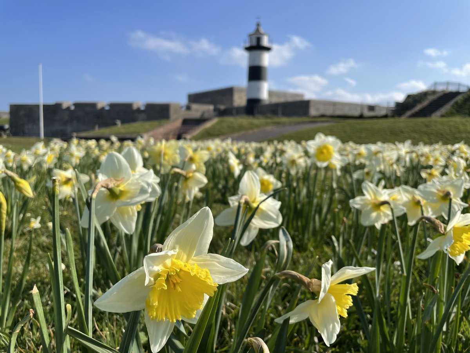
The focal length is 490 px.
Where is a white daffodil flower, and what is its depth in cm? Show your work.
Location: (329, 301)
Edges: (312, 322), (356, 267)
Size in pixels = √((356 - 312)² + (322 - 267)²) = 70 px
Real size ≈ 5.8 cm
Depth = focal length · real size / size in pixels = 490 · 5.8 / 70 = 40.6 cm
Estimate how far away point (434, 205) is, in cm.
43.1
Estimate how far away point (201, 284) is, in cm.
39.4
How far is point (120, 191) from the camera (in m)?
0.412
